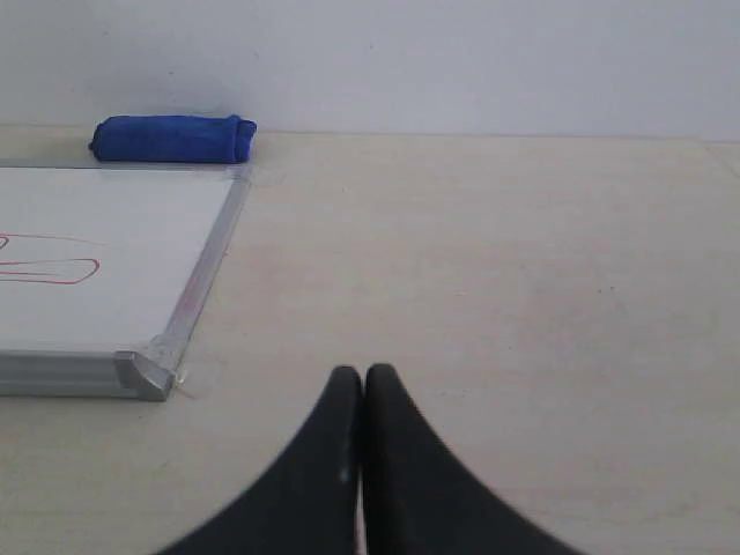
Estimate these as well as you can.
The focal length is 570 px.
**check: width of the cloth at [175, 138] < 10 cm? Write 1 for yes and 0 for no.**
1

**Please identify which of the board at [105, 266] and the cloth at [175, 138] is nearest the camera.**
the board

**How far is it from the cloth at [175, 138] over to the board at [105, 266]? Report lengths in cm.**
18.6 cm

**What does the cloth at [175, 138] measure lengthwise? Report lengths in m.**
0.160 m

